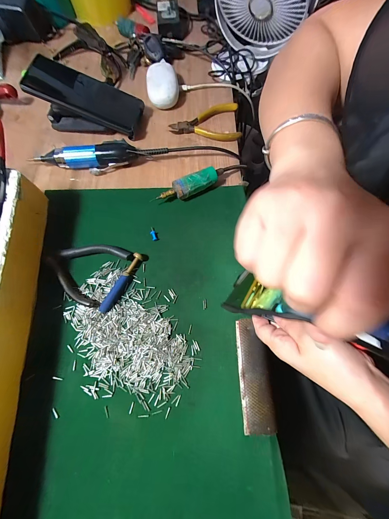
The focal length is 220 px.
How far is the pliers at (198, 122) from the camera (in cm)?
39.1
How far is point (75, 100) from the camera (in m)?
0.35
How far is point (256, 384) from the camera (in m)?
0.26
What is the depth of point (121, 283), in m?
0.29
